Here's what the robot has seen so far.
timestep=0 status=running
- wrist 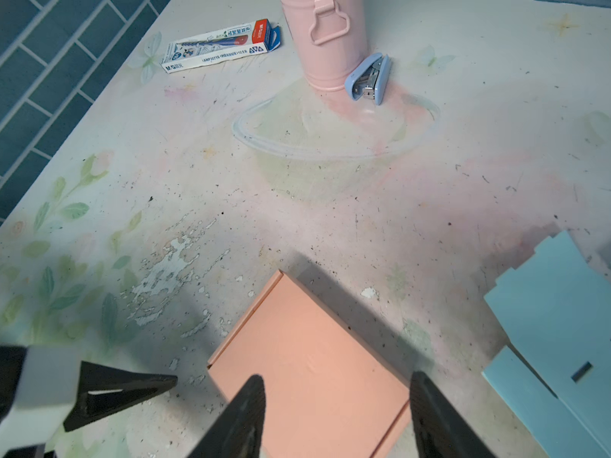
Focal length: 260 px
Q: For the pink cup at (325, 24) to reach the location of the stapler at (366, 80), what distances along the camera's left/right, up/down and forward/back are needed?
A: right by 4.9 cm / down by 3.0 cm / forward by 4.5 cm
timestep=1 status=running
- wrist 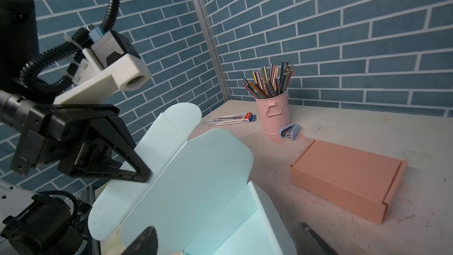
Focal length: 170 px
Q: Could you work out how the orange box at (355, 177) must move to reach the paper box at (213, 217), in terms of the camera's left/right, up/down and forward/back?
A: left by 23.5 cm / down by 4.1 cm / back by 4.9 cm
